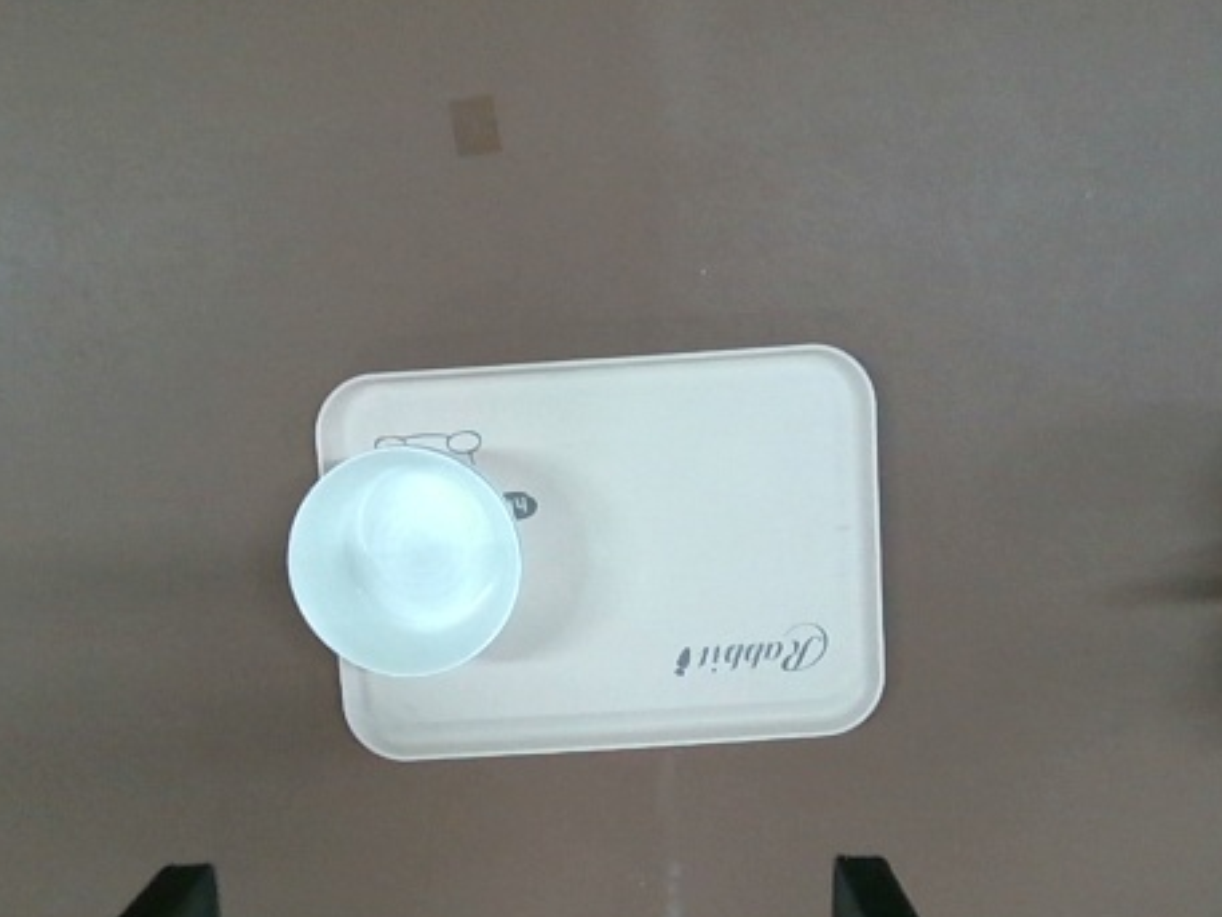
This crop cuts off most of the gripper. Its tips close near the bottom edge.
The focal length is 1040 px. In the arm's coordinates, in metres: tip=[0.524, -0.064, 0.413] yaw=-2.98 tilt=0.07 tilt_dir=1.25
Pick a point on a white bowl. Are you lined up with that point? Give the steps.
White bowl: at (402, 554)
Spot straight below the gripper: (601, 488)
Gap right in the picture ≈ -0.110 m
Gap up in the picture ≈ -0.032 m
Picture right, in the arm's axes = (cos(yaw), sin(yaw)) = (cos(-2.98), sin(-2.98)) = (-0.987, -0.161)
Picture up, in the arm's axes = (-sin(yaw), cos(yaw)) = (0.161, -0.987)
Move = gap right · picture right + gap up · picture up = -0.110 · (-0.987, -0.161) + (-0.032) · (0.161, -0.987) = (0.103, 0.049) m
Goal = tip + move = (0.524, -0.064) + (0.103, 0.049) = (0.627, -0.015) m
Distance to move = √(0.103² + 0.049²) = 0.114 m
Lined up (within 0.02 m)? 0.114 ≥ 0.02, so no
